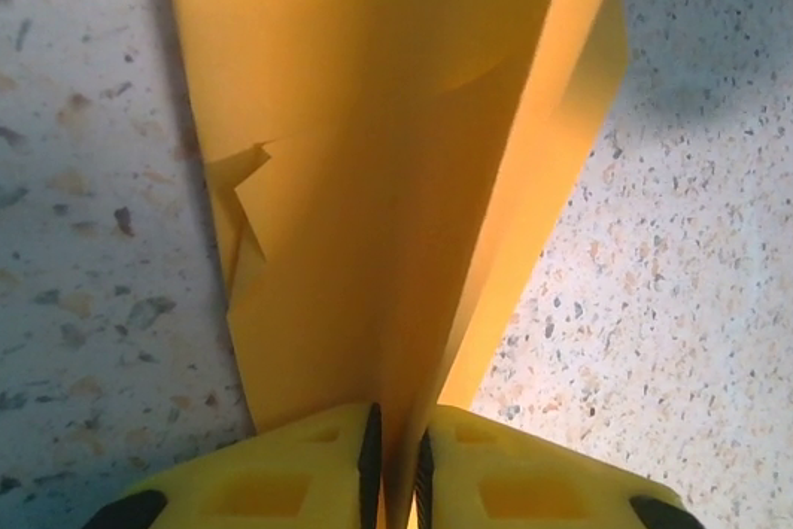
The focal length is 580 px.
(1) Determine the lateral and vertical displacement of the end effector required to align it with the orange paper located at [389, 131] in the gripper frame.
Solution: To line the gripper up with the orange paper located at [389, 131] in its own frame, it should move 1 mm left and 44 mm up.
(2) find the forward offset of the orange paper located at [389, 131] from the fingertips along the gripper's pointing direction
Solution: Moving straight along its axis, the tool tip reaches the level of the orange paper located at [389, 131] after 18 mm.
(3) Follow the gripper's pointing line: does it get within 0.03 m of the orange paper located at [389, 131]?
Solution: no
